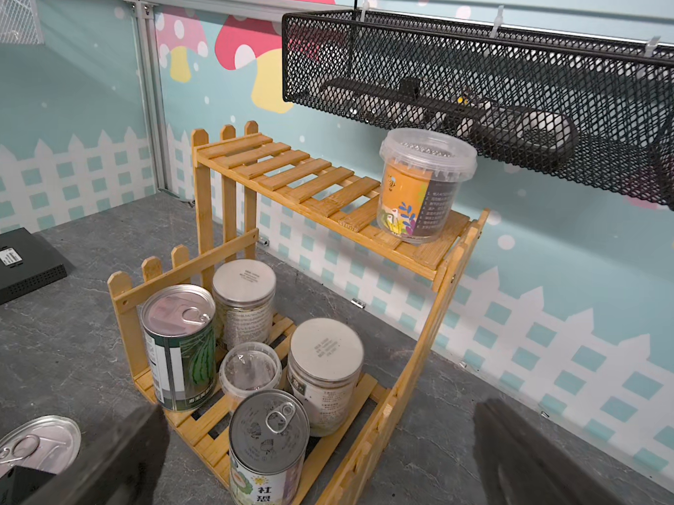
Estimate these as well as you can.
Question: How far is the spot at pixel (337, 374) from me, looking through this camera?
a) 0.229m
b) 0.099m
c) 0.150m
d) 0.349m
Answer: d) 0.349m

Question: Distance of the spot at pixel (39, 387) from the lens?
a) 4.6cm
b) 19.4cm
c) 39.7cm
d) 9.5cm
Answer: c) 39.7cm

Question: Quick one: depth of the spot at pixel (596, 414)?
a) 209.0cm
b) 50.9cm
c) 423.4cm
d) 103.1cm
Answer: b) 50.9cm

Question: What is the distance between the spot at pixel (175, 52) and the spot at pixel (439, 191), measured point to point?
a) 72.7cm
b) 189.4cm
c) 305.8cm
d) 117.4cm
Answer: a) 72.7cm

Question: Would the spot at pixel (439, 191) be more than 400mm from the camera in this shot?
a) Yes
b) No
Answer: b) No

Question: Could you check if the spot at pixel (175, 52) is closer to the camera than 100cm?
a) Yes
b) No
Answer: a) Yes

